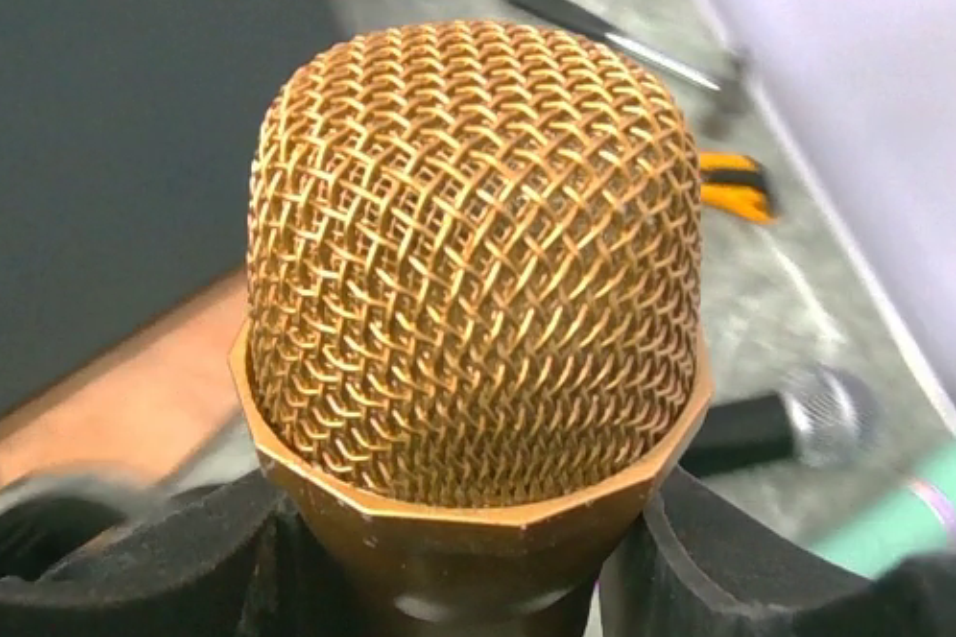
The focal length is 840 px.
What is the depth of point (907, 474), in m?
0.429
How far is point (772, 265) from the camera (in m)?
0.468
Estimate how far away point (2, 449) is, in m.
0.391
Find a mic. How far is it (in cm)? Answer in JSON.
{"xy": [809, 423], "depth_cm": 39.1}
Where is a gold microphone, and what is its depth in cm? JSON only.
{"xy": [469, 353], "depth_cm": 7.1}
